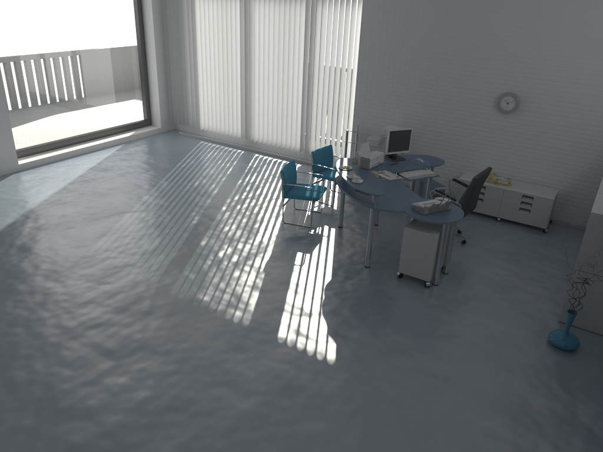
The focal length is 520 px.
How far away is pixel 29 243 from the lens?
237 inches

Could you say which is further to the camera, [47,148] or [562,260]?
[47,148]

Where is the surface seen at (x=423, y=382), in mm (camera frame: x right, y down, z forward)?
(968, 1250, 4159)

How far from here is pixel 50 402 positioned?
3817mm

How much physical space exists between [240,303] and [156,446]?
5.83 feet

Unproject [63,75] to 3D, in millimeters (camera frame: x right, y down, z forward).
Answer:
(-3991, -2531, 8750)

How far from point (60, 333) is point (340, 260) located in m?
2.95

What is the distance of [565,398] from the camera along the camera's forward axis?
4066mm

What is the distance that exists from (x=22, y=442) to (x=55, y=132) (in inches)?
261

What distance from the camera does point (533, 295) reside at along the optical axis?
542 cm

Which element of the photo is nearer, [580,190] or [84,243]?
[84,243]

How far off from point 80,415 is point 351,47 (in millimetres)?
6387

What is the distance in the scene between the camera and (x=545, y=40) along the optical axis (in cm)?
650

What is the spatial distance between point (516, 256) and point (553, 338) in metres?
1.73

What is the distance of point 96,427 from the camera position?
3621 millimetres

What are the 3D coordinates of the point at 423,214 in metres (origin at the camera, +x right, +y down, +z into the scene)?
(1.24, -0.12, 5.29)

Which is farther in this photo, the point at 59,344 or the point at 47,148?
the point at 47,148

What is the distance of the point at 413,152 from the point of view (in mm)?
7946

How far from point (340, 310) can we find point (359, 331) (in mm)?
355

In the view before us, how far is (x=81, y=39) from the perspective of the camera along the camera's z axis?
8871mm

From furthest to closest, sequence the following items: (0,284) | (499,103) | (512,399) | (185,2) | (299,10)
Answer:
(185,2), (299,10), (499,103), (0,284), (512,399)

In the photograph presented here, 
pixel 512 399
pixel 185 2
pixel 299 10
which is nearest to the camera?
pixel 512 399

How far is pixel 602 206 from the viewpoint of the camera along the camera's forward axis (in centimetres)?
466
